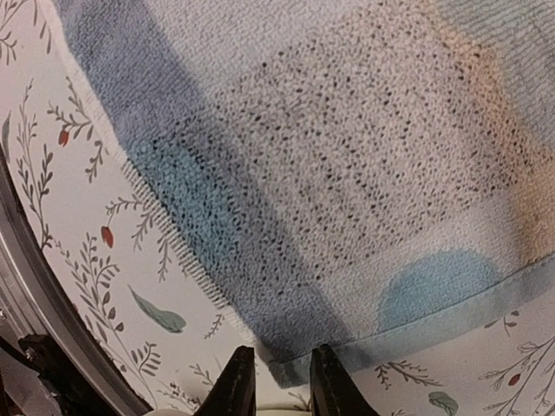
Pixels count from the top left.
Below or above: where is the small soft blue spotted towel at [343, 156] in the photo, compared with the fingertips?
above
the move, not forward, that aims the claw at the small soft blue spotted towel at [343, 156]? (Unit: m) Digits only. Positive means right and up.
0.015, 0.067
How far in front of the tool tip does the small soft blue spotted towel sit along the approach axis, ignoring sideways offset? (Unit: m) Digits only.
0.010
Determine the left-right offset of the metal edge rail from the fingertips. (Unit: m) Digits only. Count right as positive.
-0.158
